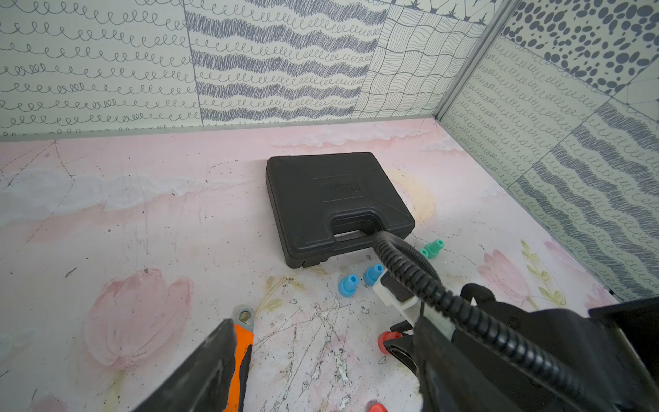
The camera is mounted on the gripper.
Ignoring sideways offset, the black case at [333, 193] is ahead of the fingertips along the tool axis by 30 centimeters.
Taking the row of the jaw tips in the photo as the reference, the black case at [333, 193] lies above it.
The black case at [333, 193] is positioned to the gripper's right.
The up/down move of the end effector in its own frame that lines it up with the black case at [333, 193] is 8 centimeters down.
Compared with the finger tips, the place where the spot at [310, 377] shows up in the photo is lower.
